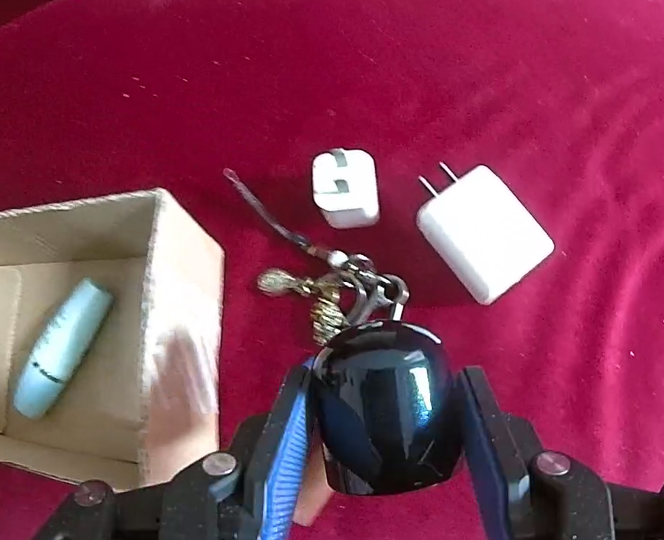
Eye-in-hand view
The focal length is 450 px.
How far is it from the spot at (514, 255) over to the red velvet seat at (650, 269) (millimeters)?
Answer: Roughly 91mm.
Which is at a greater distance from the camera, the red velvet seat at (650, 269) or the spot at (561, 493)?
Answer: Farther: the red velvet seat at (650, 269)
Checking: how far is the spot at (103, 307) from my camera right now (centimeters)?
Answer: Estimated at 21.3cm.
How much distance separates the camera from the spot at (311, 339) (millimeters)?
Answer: Around 210mm.
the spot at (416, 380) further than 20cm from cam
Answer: nope
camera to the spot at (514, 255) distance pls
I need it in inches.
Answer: Its depth is about 7.1in.
